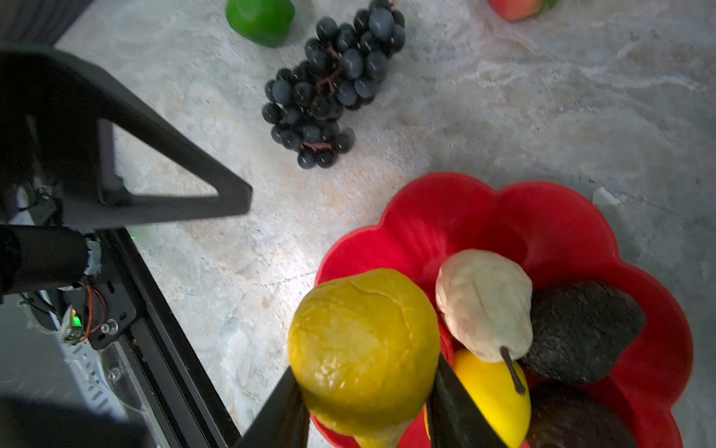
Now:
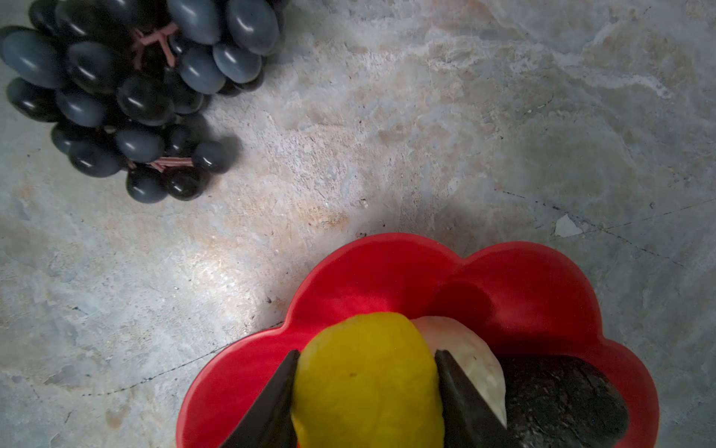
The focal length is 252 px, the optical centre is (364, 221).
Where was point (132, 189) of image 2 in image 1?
[300, 159]
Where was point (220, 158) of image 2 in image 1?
[346, 144]
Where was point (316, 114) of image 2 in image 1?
[402, 119]
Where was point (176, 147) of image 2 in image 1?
[324, 137]
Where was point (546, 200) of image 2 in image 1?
[582, 175]
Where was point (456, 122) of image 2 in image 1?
[500, 119]
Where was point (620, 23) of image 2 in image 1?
[641, 40]
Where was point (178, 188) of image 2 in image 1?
[323, 160]
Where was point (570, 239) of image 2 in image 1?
[608, 208]
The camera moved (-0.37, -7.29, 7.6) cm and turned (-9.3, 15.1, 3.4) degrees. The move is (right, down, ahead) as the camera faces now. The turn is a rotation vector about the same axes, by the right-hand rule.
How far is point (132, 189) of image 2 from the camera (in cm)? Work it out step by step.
Same point in image 1: (300, 159)
Lens distortion: small
Corrected for the turn = (300, 159) rotated by (9.3, -15.1, -3.4) degrees = (210, 110)
Shift in y = 110 − 189 = -79 px
Pixels from centre = 110 − 221 = -111 px
Depth = (focal length × move down − pixels from centre × move ahead) ÷ shift = (252 × (-7.29) − (-111) × 7.6) ÷ (-79) = (-1837.08 − (-843.6)) ÷ (-79) = -993.48 ÷ (-79) = 12.6 cm
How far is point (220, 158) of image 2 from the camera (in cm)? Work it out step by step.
Same point in image 1: (346, 144)
Lens distortion: small
Corrected for the turn = (346, 144) rotated by (9.3, -15.1, -3.4) degrees = (266, 93)
Shift in y = 93 − 158 = -65 px
Pixels from centre = 93 − 221 = -128 px
Depth = (focal length × move down − pixels from centre × move ahead) ÷ shift = (252 × (-7.29) − (-128) × 7.6) ÷ (-65) = (-1837.08 − (-972.8)) ÷ (-65) = -864.28 ÷ (-65) = 13.3 cm
